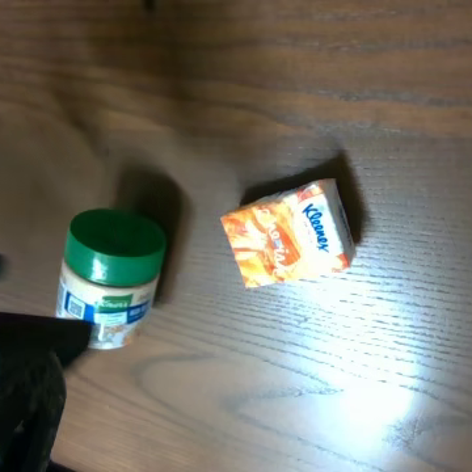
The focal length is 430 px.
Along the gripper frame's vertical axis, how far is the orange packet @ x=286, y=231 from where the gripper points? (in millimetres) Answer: Down 31 millimetres.
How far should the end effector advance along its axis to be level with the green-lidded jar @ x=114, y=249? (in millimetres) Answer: 177 millimetres.
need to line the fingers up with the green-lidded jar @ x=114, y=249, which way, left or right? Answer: Left.
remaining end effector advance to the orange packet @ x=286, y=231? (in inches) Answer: 6.2 inches.
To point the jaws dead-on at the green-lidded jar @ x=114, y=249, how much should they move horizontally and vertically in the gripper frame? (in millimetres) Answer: Left 105 millimetres, then down 54 millimetres.
